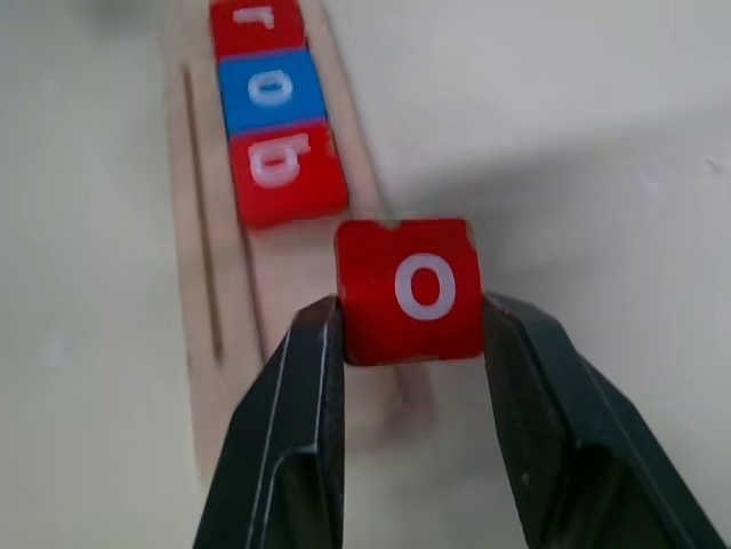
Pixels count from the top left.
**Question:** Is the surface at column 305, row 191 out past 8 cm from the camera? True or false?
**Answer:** True

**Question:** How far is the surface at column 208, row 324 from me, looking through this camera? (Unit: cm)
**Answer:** 12.6 cm

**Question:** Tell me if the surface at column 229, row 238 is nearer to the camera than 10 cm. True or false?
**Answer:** False

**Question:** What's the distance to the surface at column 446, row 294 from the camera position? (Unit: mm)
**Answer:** 96 mm

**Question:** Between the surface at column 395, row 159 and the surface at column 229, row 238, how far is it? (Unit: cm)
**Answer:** 6.1 cm

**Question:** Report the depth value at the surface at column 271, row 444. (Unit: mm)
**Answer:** 60 mm

